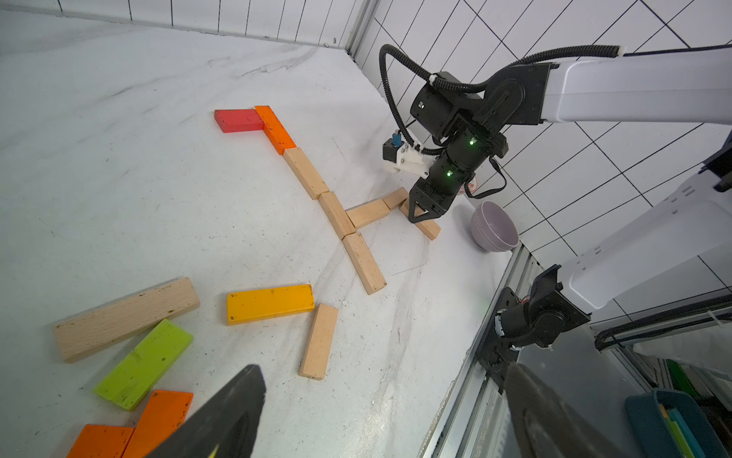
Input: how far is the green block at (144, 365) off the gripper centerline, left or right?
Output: left: 0.194 m
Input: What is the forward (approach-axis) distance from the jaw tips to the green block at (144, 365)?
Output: 0.081 m
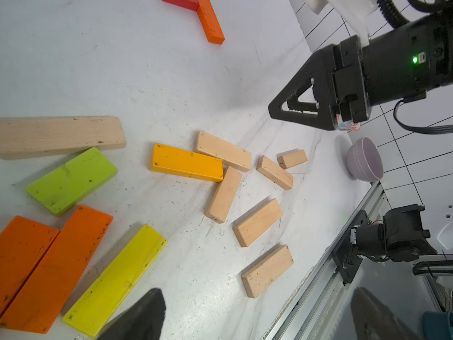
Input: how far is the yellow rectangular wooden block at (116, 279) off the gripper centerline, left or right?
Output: left: 0.122 m
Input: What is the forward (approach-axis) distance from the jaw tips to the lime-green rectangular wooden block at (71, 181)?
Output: 0.100 m
